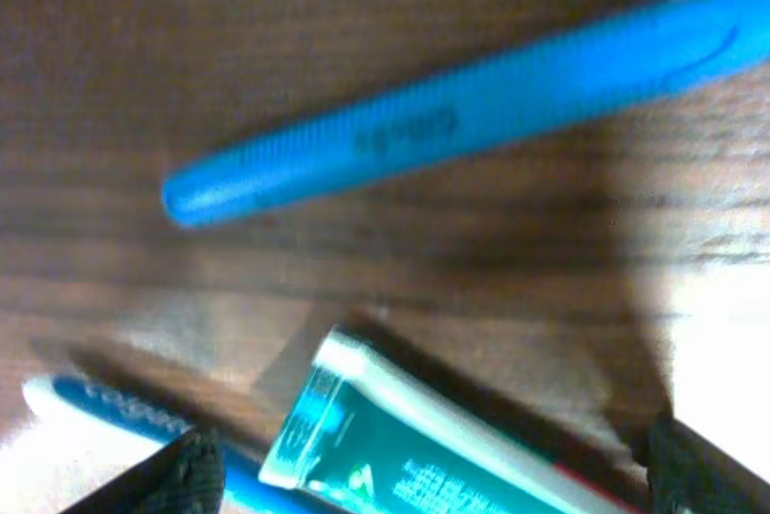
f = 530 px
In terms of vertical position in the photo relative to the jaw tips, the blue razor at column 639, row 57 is further up.
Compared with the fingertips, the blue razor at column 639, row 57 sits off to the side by 2.6 centimetres to the right.
